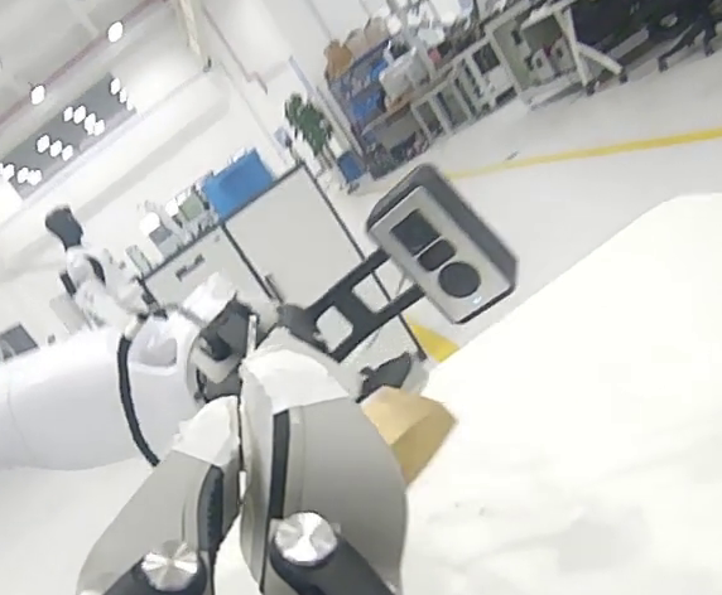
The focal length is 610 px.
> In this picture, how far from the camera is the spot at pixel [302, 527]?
approximately 3.7 inches
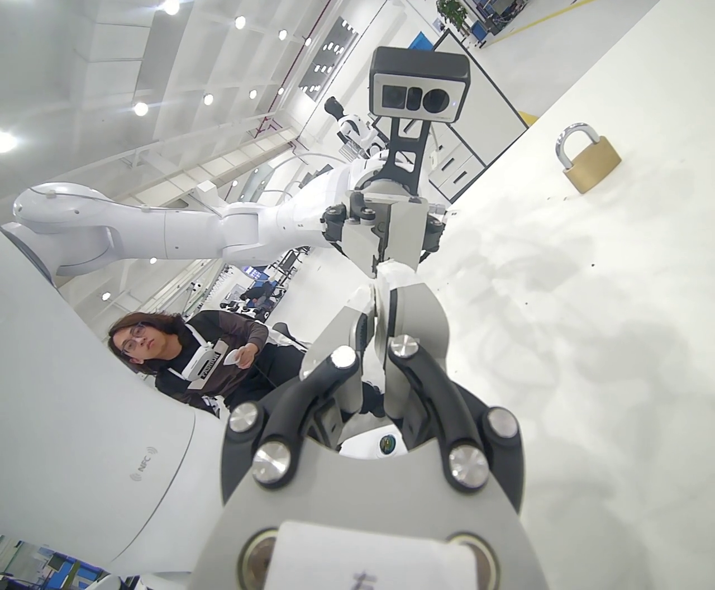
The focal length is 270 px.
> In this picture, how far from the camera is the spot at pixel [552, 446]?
approximately 6.5 inches
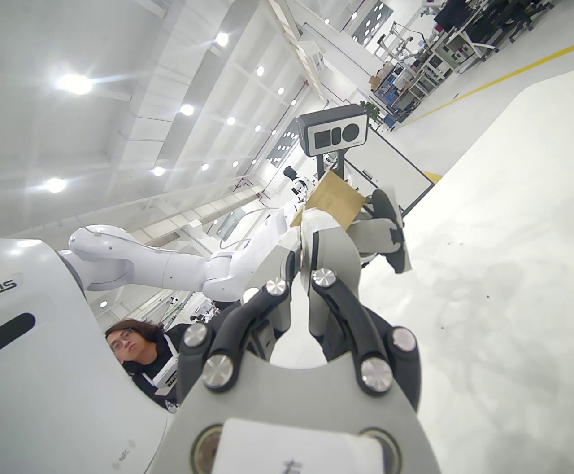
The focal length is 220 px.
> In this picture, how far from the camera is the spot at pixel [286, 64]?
approximately 221.5 inches
